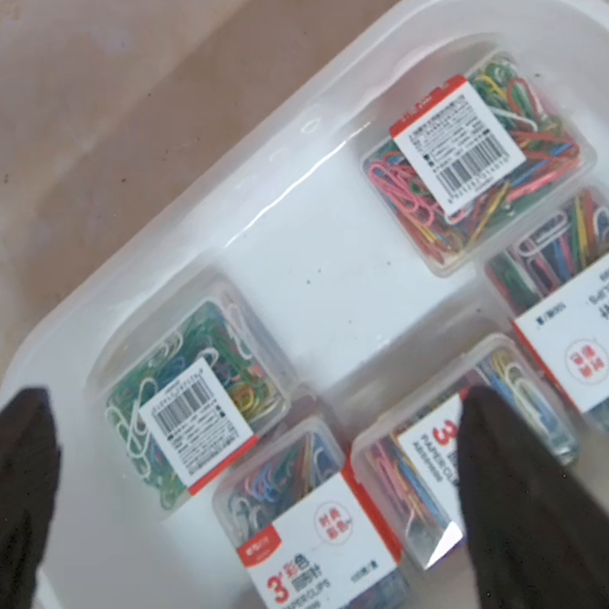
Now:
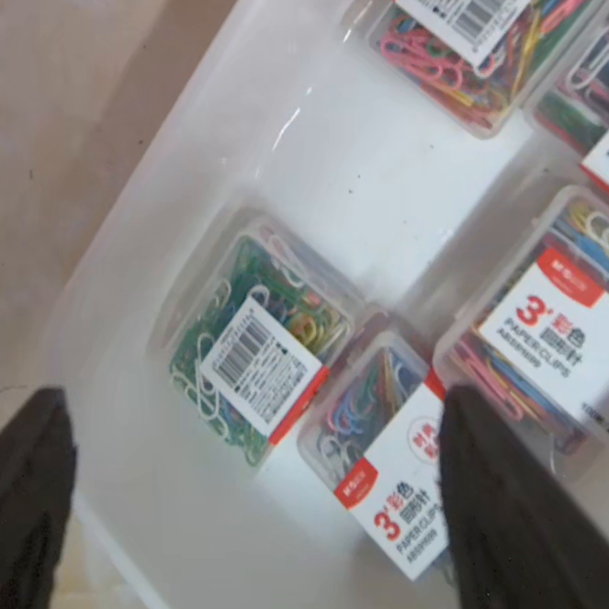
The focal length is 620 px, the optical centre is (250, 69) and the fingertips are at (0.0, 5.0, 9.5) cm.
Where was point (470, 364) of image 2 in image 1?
[380, 464]
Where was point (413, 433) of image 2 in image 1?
[321, 513]
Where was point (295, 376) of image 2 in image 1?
[226, 438]
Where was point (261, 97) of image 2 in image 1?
[255, 184]
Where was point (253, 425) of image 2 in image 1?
[177, 473]
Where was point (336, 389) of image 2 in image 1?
[259, 457]
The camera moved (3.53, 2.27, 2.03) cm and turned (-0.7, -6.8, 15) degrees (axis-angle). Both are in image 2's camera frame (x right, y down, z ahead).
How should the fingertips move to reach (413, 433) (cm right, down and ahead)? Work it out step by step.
Match in image 1: (321, 513)
Lens distortion: small, but non-square pixels can throw off triangulation
Depth by eye ≈ 18.8 cm
Right of the camera ≈ 4.9 cm
Down from the camera ≈ 10.3 cm
Offset = (right, down, depth) - fingertips = (4.9, 10.3, 18.8) - (0.0, 5.0, 9.5) = (4.9, 5.3, 9.3) cm
Would closing now pinch that exact spot? no
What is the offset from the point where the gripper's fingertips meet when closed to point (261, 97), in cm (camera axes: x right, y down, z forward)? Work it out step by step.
Match in image 1: (255, 184)
Lens distortion: small
Corrected for the turn = (255, 184) rotated by (0.7, 6.8, -15) degrees = (357, 163)
Parallax in x = 357 - 261 = 96 px
Pixels from centre = 357 - 250 = 107 px
Depth = (focal length · move right - pixels from centre · move ahead) / parallax = (620 · 3.53 - 107 · 2.03) / 96 = (2188.6 - 217.21) / 96 = 1971.39 / 96 = 20.5 cm
Right of the camera = (x - centre x) · depth / focal length = (261 - 250) · 20.5 / 620 = 0.4 cm
Down from the camera = (y - centre y) · depth / focal length = (97 - 69) · 20.5 / 620 = 0.9 cm
Offset = (right, down, depth) - fingertips = (0.4, 0.9, 20.5) - (0.0, 5.0, 9.5) = (0.4, -4.1, 11.0) cm
Would closing now pinch that exact spot? no
